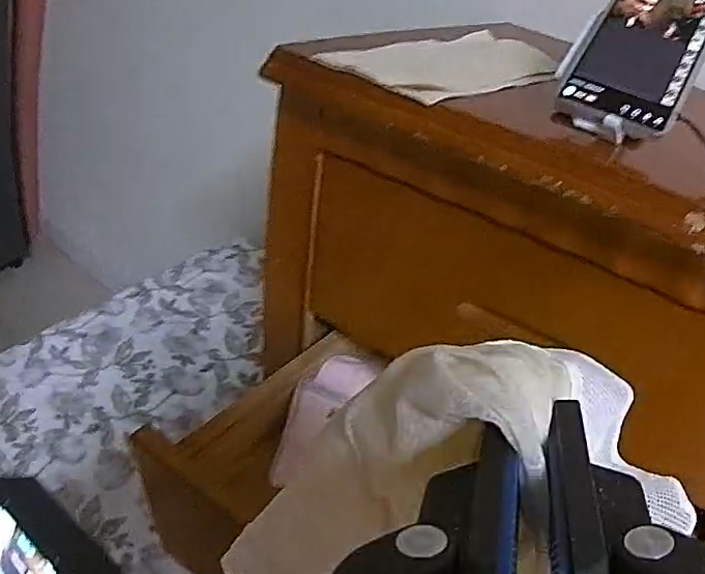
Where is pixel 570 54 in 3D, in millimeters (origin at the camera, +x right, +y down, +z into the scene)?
(137, -152, 376)

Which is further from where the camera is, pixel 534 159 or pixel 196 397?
pixel 196 397

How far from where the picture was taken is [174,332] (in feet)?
3.029

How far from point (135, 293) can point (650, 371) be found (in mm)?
821

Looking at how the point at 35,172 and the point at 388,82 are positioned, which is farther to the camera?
the point at 35,172

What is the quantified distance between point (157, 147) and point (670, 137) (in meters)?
1.126

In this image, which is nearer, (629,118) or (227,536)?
(629,118)

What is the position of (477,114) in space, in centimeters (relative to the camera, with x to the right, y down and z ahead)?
(7.2, -10.2, 36.3)

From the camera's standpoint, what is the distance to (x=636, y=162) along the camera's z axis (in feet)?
1.104

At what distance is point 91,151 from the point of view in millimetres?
1498

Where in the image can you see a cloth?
(440, 63)

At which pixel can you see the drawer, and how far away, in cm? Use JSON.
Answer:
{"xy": [212, 450], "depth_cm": 47.9}

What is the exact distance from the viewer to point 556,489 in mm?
91

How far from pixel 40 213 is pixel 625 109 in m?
1.899

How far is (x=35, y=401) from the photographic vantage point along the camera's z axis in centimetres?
77.6

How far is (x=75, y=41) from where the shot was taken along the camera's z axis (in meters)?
1.395

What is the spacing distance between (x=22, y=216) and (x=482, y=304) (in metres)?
1.667

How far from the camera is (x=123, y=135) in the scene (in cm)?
137.4

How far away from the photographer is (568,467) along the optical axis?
93 millimetres

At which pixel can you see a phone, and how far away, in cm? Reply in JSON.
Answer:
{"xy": [648, 41], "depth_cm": 35.5}
